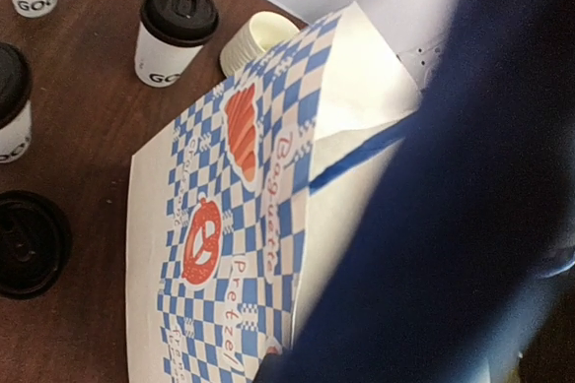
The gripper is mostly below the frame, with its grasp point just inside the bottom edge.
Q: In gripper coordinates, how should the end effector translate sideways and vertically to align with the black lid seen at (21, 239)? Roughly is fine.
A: Aligning the claw with the black lid seen at (21, 239) in the gripper frame takes 22 cm to the left and 4 cm down.
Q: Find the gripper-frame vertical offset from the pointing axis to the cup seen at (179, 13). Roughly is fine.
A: The gripper's vertical error to the cup seen at (179, 13), expressed in its own frame, is 14 cm up.
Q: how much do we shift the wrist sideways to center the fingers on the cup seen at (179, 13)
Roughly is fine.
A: Just about 11 cm to the left.
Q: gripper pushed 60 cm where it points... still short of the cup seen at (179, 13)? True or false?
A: False.
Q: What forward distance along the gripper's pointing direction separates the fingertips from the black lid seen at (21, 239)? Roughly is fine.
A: The black lid seen at (21, 239) is 12 cm ahead.
